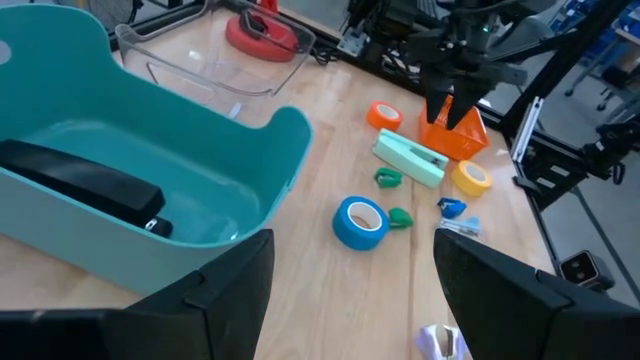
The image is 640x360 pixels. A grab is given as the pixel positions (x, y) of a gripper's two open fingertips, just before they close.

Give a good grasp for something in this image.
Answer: [[329, 206], [387, 245]]

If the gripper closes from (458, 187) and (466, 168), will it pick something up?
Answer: No

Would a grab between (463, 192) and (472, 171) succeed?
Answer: No

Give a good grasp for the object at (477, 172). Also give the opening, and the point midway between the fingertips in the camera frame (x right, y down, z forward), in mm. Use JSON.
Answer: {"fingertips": [[448, 166], [489, 197]], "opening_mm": 81, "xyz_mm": [244, -3, 540]}

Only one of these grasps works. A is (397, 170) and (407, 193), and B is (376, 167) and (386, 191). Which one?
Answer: B

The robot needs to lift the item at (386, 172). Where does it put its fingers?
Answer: [[378, 166], [389, 193]]

